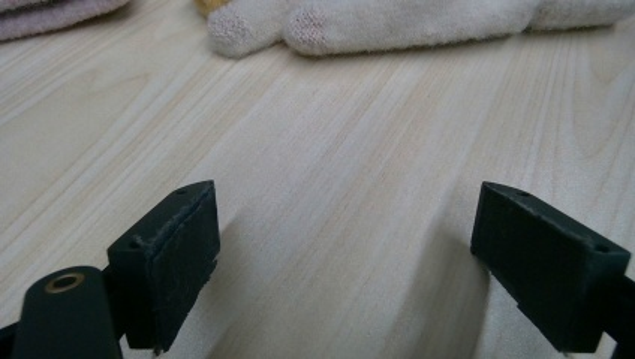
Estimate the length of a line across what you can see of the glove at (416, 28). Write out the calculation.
Physical size ~ 17.0 cm
Edge pixels: (210, 28), (577, 28)
Size in the image = 577 - 210 = 367 px
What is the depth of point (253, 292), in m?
0.096
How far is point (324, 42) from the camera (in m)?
0.133
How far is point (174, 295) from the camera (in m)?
0.066
